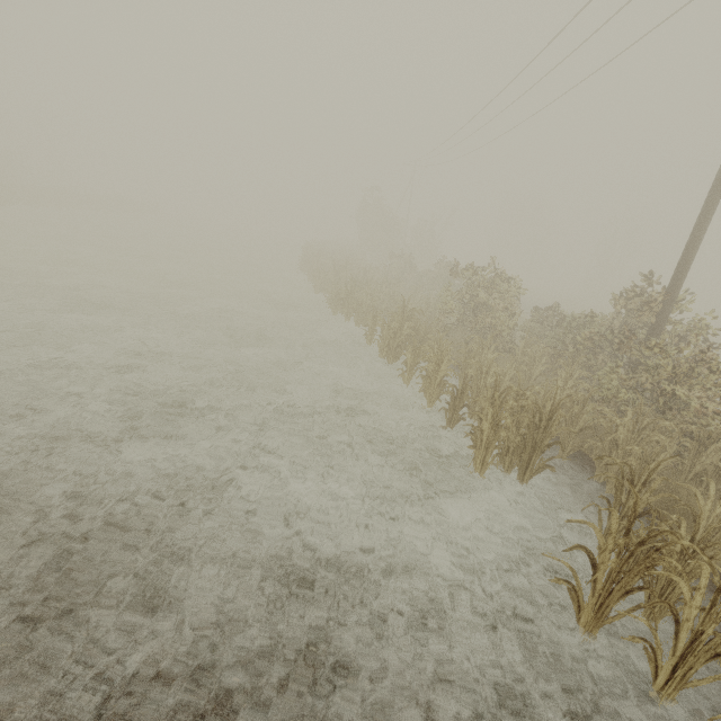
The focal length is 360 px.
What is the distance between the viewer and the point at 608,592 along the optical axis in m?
3.91

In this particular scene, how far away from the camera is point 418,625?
395 cm

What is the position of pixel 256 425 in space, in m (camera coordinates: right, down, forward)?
(-2.02, 1.26, 6.98)

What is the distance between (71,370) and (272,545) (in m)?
6.22

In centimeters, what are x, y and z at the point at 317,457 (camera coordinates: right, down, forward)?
(-77, 173, 640)

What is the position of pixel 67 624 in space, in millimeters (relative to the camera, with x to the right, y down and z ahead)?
(-2705, 2435, 3322)

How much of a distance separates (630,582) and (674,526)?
139 inches

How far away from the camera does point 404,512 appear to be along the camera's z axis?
18.2 ft

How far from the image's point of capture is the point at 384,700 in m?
3.25

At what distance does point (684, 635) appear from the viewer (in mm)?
3436

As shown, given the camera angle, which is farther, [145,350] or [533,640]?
[145,350]

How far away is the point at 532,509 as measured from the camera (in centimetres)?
613

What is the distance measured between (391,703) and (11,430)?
6407 millimetres

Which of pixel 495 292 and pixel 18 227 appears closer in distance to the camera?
pixel 495 292

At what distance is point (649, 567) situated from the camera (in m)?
3.62

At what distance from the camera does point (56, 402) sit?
644 centimetres

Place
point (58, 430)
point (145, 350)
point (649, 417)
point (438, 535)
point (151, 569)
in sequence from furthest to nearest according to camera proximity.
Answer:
point (145, 350) → point (649, 417) → point (58, 430) → point (438, 535) → point (151, 569)

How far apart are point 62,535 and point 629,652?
21.6ft

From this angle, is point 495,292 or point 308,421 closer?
point 308,421

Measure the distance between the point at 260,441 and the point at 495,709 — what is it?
15.6 ft

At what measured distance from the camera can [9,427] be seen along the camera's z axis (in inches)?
220

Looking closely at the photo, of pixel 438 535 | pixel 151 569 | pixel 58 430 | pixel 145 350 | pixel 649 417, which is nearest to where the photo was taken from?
pixel 151 569

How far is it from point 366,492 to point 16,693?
411 cm
